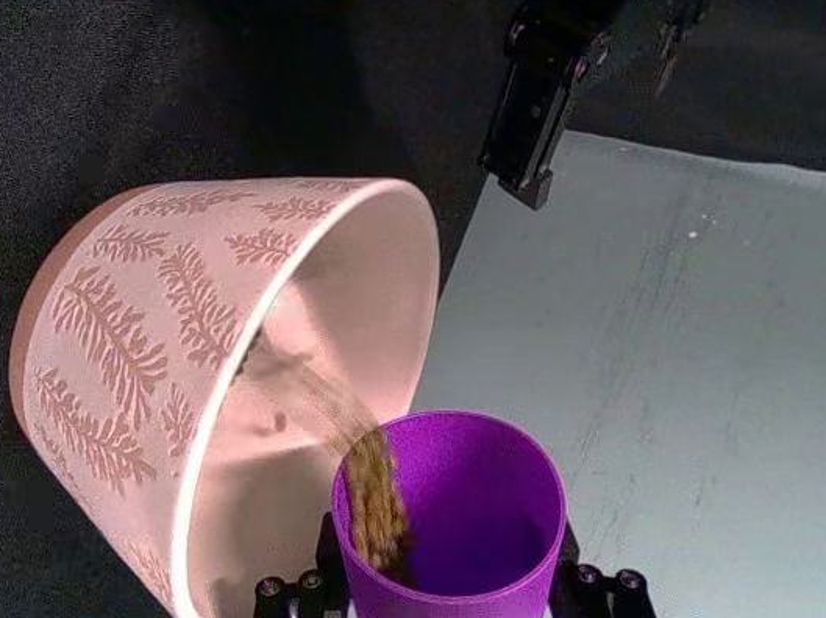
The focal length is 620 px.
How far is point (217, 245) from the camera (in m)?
0.14
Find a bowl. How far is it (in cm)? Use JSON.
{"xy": [139, 355], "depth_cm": 13.0}
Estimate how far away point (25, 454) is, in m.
0.18
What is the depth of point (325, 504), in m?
0.22
